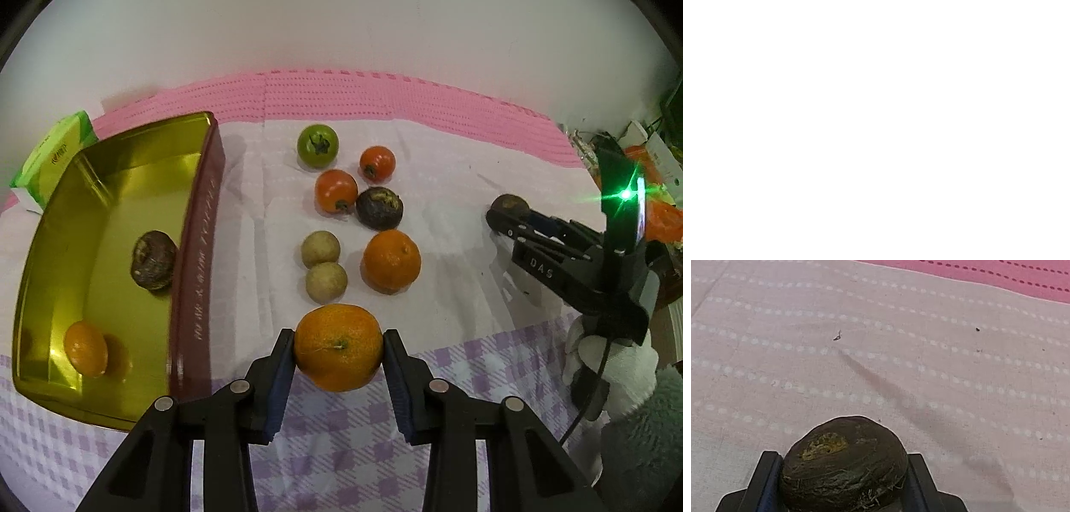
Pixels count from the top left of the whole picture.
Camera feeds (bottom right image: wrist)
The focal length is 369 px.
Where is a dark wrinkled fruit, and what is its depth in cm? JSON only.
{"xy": [842, 473], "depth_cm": 9.9}
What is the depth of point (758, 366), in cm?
15.8
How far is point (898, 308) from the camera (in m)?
0.186
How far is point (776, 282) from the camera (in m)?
0.196
